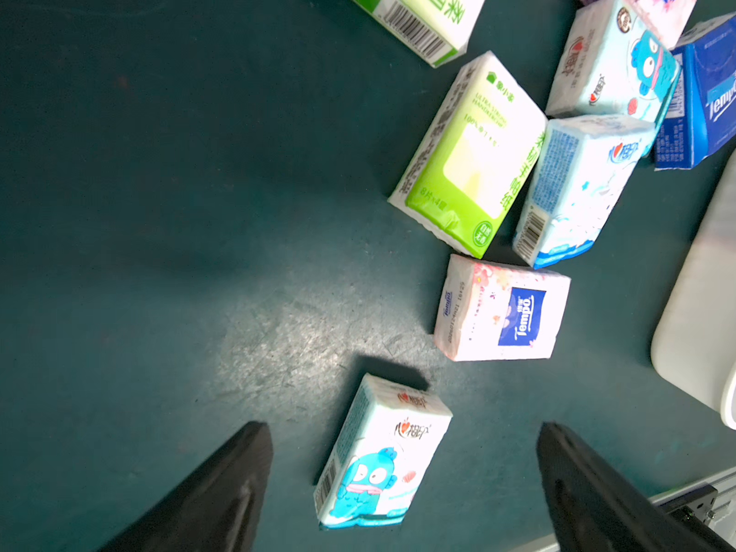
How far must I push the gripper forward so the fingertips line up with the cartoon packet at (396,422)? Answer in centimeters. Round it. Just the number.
5
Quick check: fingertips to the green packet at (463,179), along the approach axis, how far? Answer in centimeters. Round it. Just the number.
8
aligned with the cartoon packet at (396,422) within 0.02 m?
No
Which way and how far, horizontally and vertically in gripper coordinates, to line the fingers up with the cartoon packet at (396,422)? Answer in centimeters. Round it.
left 1, then down 5
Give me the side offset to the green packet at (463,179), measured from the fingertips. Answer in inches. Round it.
right 1
